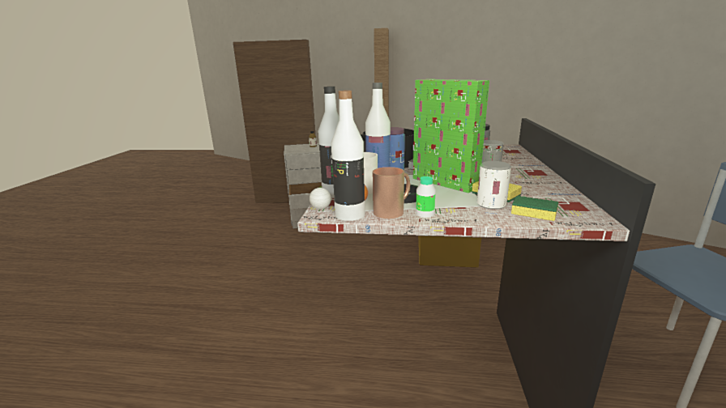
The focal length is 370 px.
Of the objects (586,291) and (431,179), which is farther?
(586,291)

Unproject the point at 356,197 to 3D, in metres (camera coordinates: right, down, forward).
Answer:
(-0.015, -0.016, 0.879)

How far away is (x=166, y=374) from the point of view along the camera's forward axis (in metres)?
1.640

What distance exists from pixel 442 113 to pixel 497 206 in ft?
1.010

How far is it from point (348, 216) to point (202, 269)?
1943mm

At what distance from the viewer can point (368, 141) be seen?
1122 mm

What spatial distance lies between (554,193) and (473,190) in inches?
9.09

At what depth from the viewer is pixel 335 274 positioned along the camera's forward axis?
7.797 ft

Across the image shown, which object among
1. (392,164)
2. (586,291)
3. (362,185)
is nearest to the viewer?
(362,185)

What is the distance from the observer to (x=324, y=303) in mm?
2093

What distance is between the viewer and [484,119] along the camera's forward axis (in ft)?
3.314

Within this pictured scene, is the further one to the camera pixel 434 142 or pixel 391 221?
pixel 434 142

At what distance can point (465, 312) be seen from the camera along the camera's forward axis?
6.522 ft

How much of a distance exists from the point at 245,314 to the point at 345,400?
2.626ft

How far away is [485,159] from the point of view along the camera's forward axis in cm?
117.7

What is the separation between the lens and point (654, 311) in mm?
1954

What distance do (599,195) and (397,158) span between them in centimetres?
57.0

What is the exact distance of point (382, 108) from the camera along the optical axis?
1.096 meters

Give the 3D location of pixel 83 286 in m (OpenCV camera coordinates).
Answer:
(-1.765, 0.520, 2.319)

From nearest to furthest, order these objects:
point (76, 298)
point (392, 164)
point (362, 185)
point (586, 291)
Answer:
point (362, 185) → point (586, 291) → point (392, 164) → point (76, 298)

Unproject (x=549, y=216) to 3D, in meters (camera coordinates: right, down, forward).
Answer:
(0.442, 0.030, 0.868)

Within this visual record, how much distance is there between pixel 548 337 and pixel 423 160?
749 millimetres
